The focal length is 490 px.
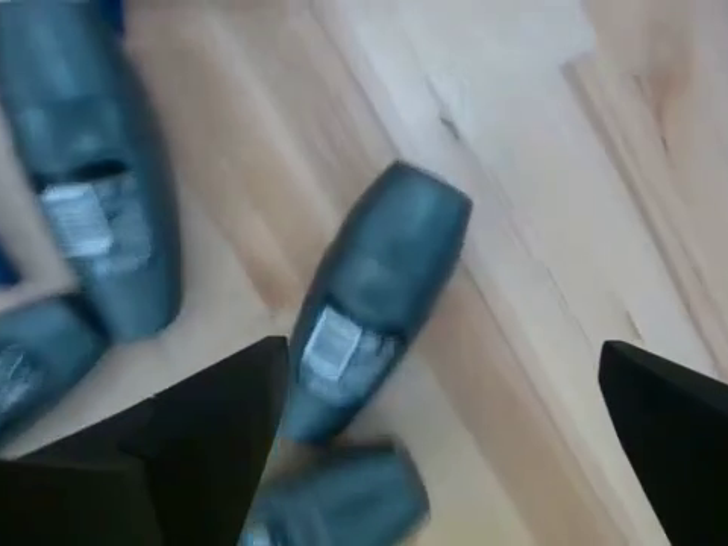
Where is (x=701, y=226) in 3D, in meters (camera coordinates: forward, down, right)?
(0.207, -0.021, 0.149)

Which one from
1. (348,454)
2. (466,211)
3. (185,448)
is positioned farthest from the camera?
(348,454)

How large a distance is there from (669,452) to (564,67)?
17.4 cm

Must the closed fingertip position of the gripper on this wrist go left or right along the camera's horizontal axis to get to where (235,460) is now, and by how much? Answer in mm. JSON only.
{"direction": "left", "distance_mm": 40}

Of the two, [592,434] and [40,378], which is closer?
[40,378]

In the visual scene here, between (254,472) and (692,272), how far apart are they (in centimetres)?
20.6

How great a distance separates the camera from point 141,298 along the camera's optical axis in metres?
0.185

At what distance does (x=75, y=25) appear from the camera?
163mm

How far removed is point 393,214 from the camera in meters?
0.168

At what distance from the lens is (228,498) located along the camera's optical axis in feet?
0.266

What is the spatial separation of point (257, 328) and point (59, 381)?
0.236ft

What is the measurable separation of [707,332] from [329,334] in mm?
170

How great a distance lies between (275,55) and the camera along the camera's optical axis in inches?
7.94

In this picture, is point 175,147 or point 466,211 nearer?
point 466,211

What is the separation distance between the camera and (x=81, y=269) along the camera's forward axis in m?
0.181

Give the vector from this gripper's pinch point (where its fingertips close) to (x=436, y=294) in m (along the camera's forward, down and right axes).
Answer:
(0.068, -0.011, 0.008)

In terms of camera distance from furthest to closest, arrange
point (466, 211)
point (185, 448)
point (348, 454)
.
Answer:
point (348, 454) > point (466, 211) > point (185, 448)

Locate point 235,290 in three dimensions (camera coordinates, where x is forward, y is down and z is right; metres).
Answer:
(0.207, 0.007, -0.052)

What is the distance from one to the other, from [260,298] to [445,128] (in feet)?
0.342

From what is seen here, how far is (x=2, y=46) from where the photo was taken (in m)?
0.160

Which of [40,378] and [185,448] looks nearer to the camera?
[185,448]

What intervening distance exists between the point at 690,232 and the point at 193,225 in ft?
0.699

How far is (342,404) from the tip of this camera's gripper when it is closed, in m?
0.082

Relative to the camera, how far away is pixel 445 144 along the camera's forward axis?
0.670 feet

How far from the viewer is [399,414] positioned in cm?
21.0

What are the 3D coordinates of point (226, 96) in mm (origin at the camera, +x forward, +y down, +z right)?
(202, -71, -55)

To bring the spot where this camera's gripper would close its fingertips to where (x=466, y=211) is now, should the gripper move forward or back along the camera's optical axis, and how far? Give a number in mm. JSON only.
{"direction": "forward", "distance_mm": 67}
